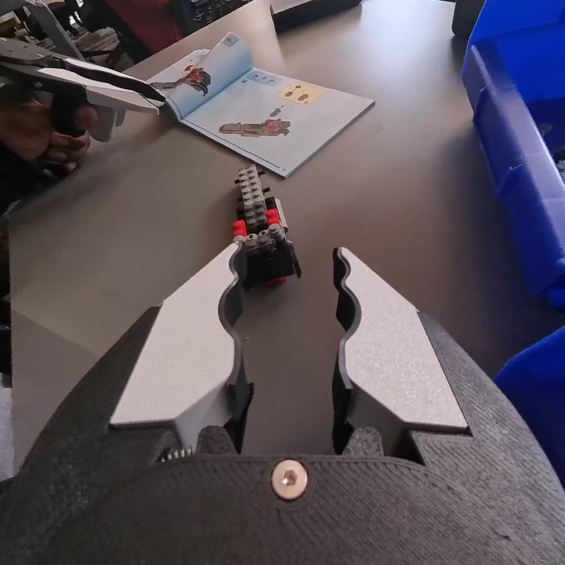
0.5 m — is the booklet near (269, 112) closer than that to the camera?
yes

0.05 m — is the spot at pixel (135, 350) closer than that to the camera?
no

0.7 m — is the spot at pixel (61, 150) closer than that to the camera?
yes

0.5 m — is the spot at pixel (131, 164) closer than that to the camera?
yes

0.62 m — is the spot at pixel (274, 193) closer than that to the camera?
yes

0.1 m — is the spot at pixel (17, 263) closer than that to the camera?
no

